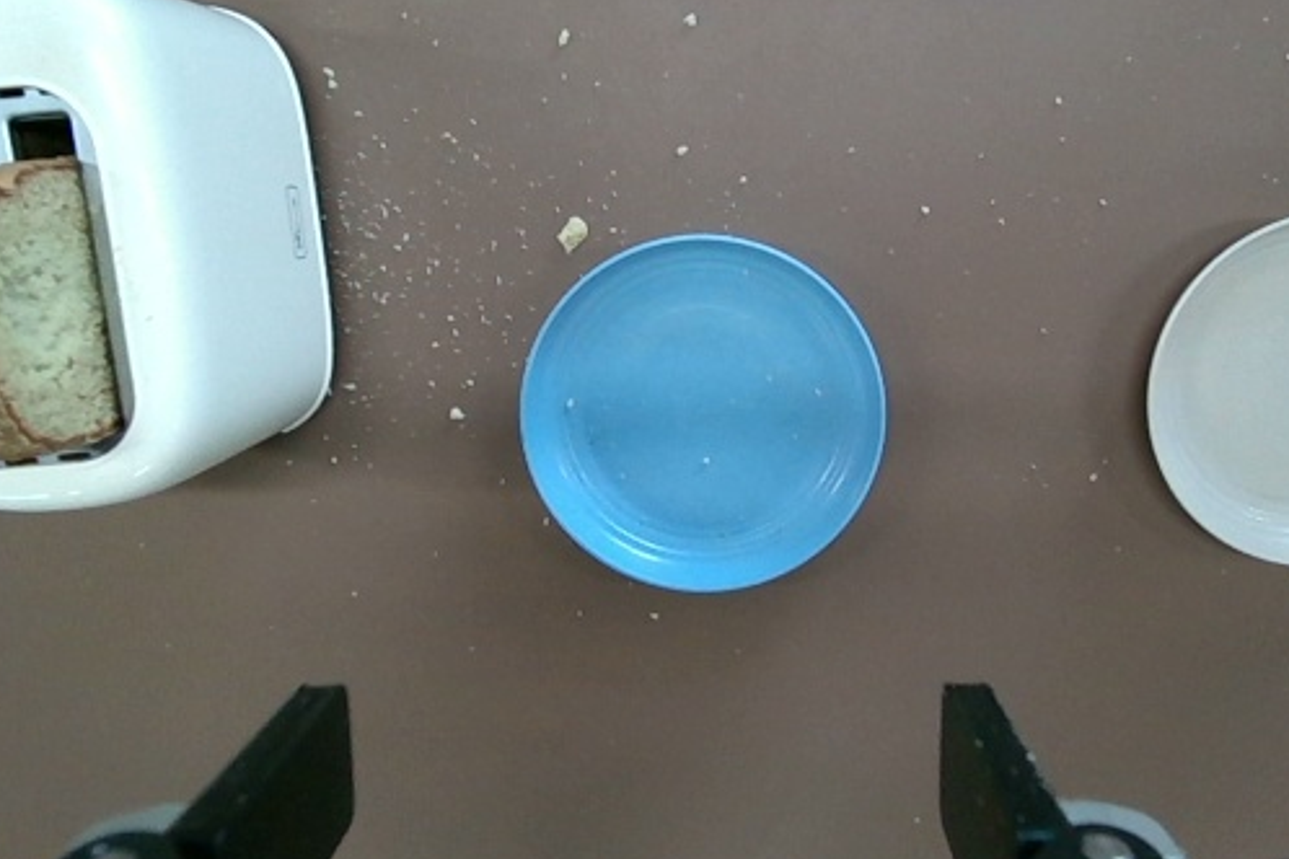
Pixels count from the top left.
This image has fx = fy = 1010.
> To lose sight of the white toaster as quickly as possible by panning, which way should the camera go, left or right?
right
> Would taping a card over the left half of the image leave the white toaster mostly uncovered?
no
